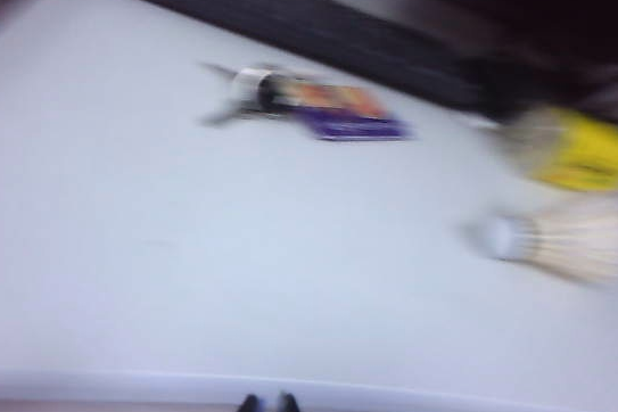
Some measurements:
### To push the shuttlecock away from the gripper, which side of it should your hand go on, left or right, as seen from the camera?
left

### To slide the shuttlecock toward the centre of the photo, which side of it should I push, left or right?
right

